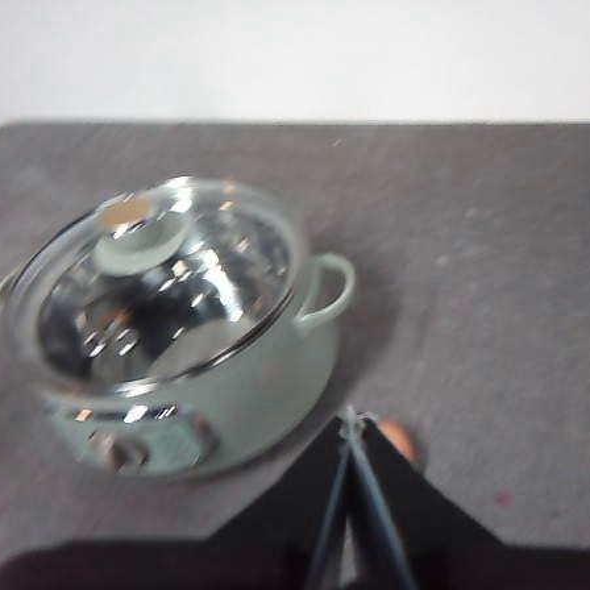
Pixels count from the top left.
Input: Left or right: which way must the jaws travel to line up with the lid near (149, 290)?
Output: left
Input: Moving forward 30 inches along where it's aimed, does the hand stay short of the lid near (149, 290)?
Output: nope
